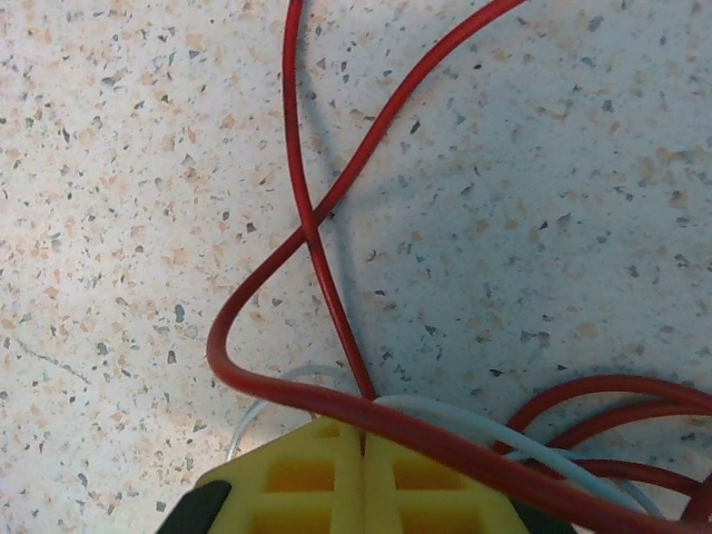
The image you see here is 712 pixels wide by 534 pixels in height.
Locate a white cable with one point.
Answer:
[467, 421]

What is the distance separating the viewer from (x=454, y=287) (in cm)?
9.5

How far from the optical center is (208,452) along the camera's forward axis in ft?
0.362

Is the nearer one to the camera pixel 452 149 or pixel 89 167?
pixel 452 149

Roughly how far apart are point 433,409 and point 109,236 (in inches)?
3.76

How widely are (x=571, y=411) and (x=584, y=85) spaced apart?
0.067 meters

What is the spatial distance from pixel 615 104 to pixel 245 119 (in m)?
0.083

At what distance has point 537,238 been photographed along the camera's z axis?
9.1 centimetres

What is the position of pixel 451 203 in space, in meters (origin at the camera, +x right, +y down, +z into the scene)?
(0.020, -0.015, 0.095)

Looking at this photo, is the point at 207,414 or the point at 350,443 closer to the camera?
the point at 350,443

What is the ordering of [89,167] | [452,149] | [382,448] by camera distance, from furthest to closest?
[89,167] → [452,149] → [382,448]

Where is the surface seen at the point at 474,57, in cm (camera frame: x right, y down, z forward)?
(2.5, -4.7, 9.4)

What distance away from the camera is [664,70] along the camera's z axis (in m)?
0.085

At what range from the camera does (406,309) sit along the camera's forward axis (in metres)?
0.098

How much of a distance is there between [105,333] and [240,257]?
0.046 meters

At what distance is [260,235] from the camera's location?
0.106 metres

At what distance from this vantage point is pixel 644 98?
0.282 ft

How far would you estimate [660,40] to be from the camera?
0.085 m

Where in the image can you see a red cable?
[306,213]
